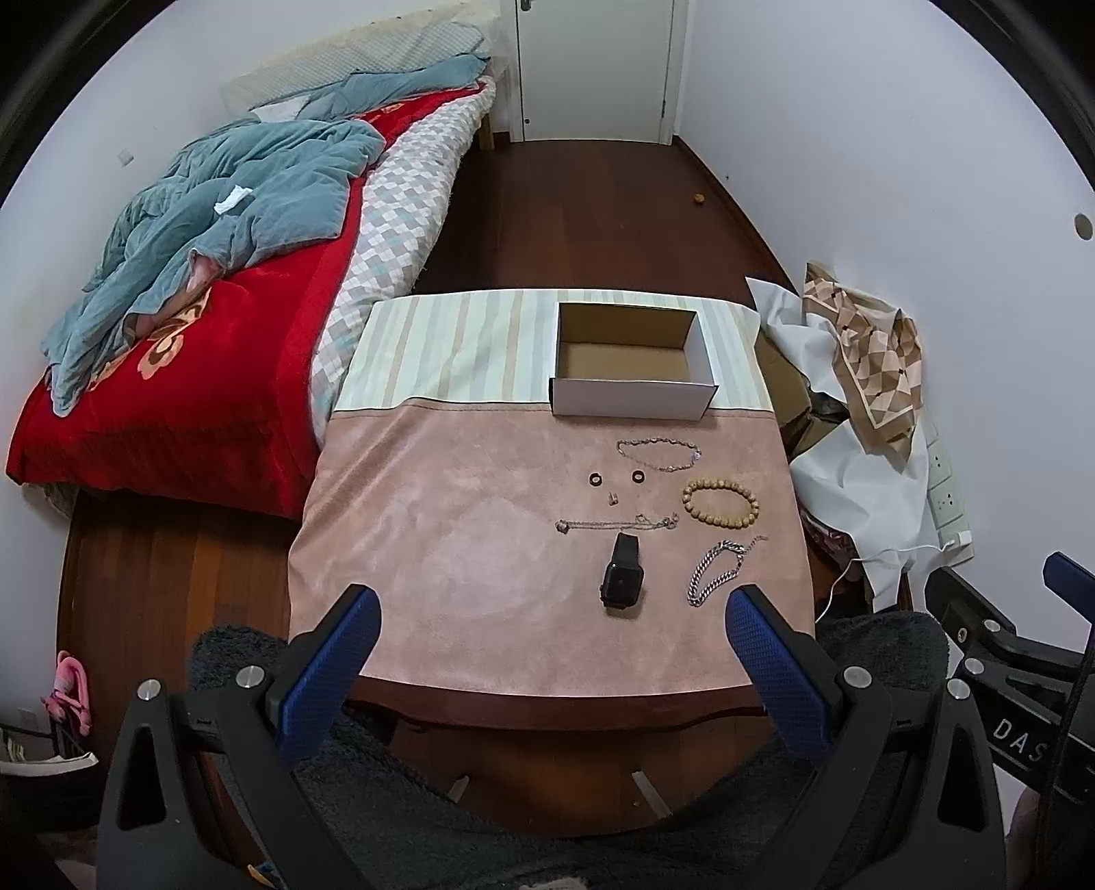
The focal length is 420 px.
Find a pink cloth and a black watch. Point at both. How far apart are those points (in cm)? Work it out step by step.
Pink cloth: pixel (438, 547), depth: about 41.6 cm
Black watch: pixel (623, 578), depth: about 35.5 cm
Offset across the image: about 18.0 cm
Depth offset = 41.6 - 35.5 = 6.1 cm
Total distance = sqrt(offset across the image^2 + depth offset^2) = sqrt(18.0^2 + 6.1^2) = 19.0 cm
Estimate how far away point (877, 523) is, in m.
0.654
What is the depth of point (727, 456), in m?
0.460
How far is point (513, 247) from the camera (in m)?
1.346
